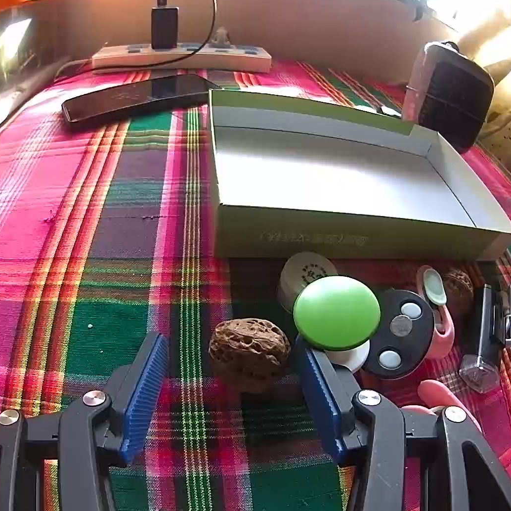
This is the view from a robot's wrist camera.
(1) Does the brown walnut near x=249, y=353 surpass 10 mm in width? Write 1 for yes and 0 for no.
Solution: 1
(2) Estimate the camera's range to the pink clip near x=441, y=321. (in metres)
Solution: Roughly 0.128 m
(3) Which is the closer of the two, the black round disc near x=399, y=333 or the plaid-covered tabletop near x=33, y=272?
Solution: The black round disc
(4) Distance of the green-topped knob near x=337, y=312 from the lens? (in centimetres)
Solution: Roughly 10.6 cm
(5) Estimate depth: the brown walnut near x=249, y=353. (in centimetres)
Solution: Roughly 10.1 cm
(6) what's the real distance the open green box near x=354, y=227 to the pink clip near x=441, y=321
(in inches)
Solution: Roughly 2.7 in
